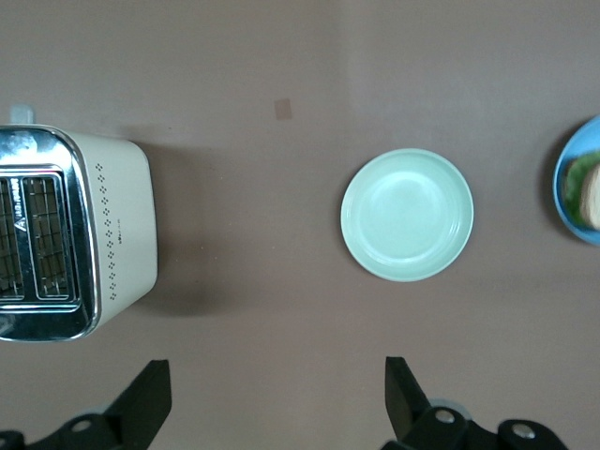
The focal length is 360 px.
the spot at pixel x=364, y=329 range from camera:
59.8 cm
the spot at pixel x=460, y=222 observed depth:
55.2 cm
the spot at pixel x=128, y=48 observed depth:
54.0 cm
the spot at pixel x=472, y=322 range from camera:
59.0 cm
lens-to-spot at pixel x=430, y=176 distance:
54.7 cm
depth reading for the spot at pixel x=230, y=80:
54.3 cm
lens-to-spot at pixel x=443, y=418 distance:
10.2 cm
